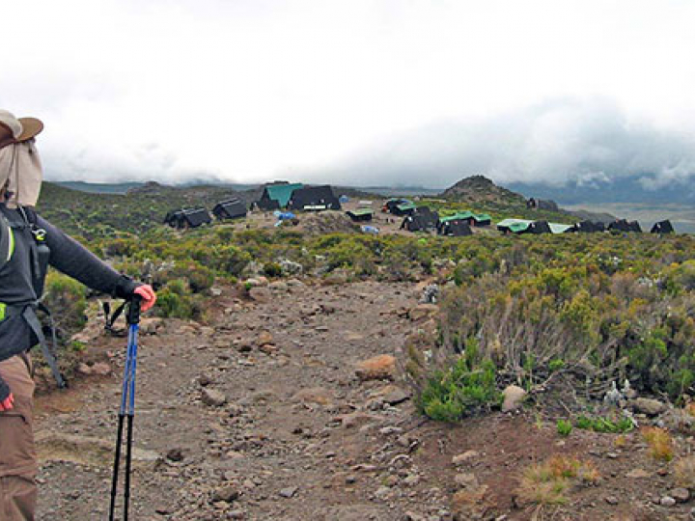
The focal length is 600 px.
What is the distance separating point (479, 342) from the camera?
237 inches

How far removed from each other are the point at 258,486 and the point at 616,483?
259 centimetres

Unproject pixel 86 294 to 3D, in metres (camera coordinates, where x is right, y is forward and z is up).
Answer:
(-4.80, 11.06, -0.63)

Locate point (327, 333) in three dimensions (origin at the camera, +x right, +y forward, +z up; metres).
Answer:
(-0.34, 10.33, -1.25)

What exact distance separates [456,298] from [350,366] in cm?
172

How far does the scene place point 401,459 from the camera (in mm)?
4780

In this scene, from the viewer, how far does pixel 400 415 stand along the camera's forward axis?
5.71 metres

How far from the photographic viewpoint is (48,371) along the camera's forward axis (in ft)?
21.9

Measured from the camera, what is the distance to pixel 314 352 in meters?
9.21

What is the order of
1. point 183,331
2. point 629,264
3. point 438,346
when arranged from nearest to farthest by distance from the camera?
point 438,346
point 183,331
point 629,264

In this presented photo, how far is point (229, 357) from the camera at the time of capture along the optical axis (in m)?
8.76

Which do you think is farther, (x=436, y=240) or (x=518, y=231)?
(x=518, y=231)

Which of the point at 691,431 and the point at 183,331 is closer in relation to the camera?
the point at 691,431

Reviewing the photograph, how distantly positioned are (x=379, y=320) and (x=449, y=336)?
4.81 metres

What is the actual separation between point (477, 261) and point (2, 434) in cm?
1276

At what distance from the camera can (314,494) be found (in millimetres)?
4537

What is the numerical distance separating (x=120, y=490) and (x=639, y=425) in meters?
3.96

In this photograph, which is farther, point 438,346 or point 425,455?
point 438,346

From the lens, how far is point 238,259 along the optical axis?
1676 centimetres

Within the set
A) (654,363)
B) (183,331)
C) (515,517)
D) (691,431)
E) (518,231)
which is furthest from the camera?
(518,231)

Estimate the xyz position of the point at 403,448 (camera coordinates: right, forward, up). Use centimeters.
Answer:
(46, 497, -155)

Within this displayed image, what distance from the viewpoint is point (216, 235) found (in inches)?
1261

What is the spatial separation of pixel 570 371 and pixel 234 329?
20.9ft
